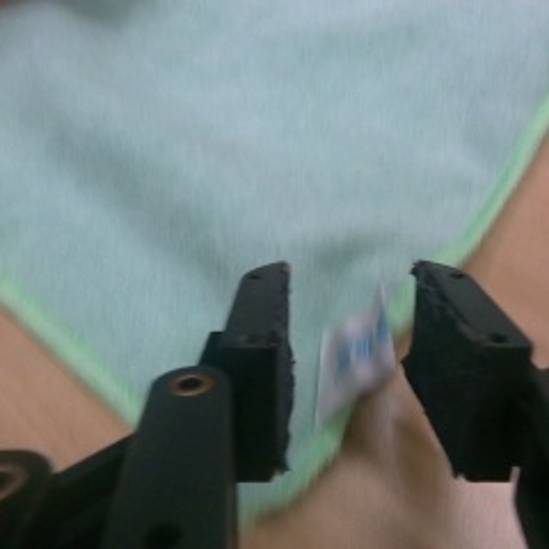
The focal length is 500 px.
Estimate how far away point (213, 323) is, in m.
0.14
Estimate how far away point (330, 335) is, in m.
0.12
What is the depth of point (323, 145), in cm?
17.8
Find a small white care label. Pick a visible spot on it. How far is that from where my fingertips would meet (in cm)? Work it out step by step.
Where the fingertips would meet: pixel (349, 312), depth ~ 11.2 cm
Small white care label: pixel (353, 355), depth ~ 11.7 cm
Ahead = object depth - fingertip depth = 11.7 - 11.2 = 0.5 cm
Right of the fingertips ~ 0.1 cm
Down from the fingertips ~ 1.1 cm
Straight-line distance = sqrt(ahead**2 + right**2 + down**2) = sqrt(0.5**2 + 0.1**2 + 1.1**2) = 1.2 cm
